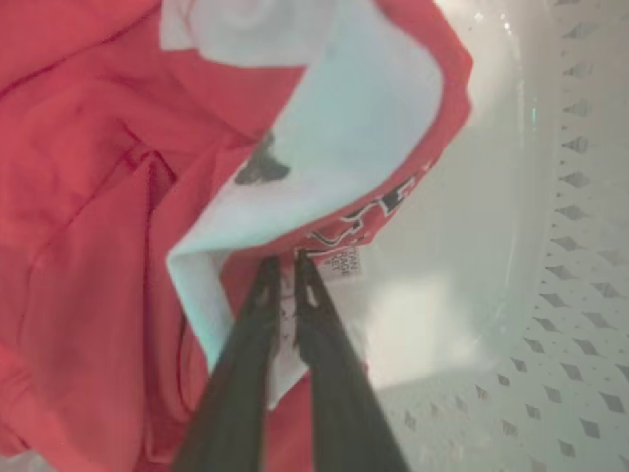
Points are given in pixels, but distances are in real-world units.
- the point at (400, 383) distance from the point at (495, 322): 5.5 cm.
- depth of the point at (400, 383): 16.5 cm.
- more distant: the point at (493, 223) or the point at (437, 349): The point at (437, 349).
